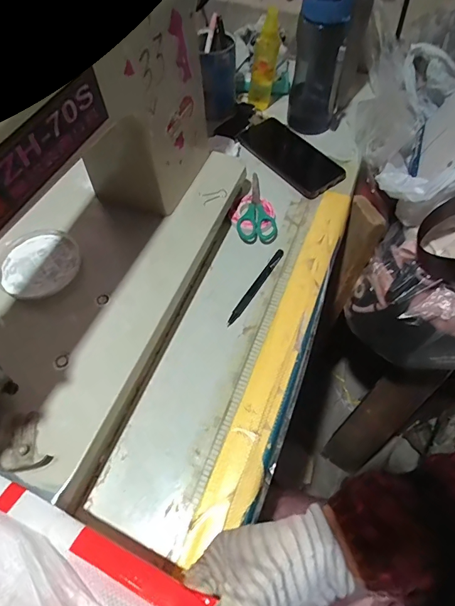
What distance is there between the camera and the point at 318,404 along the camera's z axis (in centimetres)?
116.3

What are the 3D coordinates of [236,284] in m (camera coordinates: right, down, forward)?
(0.012, -0.023, 0.496)

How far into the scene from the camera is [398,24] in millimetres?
644

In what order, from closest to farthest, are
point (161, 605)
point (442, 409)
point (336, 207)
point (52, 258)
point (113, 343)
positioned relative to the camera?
point (161, 605) < point (113, 343) < point (52, 258) < point (336, 207) < point (442, 409)

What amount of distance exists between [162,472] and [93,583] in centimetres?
10.8

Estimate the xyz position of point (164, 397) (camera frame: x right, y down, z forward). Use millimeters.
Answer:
(-67, 100, 431)

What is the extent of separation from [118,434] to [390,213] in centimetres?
50.1

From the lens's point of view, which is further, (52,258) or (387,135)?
(387,135)

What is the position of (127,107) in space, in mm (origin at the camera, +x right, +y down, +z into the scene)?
(-87, -170, 341)

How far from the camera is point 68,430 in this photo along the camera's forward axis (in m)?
0.36

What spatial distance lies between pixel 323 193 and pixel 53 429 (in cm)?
44.9

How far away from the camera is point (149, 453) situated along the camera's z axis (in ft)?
1.32

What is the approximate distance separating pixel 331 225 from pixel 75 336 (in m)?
0.35

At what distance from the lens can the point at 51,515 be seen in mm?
327

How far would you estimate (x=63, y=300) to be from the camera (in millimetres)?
434

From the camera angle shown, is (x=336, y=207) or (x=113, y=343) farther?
(x=336, y=207)

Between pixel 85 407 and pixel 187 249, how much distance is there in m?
0.20

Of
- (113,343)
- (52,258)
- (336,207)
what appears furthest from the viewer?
(336,207)

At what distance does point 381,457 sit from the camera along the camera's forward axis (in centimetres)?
97.1

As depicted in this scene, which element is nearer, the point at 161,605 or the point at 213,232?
the point at 161,605

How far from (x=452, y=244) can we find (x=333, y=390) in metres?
0.70

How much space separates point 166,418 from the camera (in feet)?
1.38

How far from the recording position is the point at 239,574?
287mm
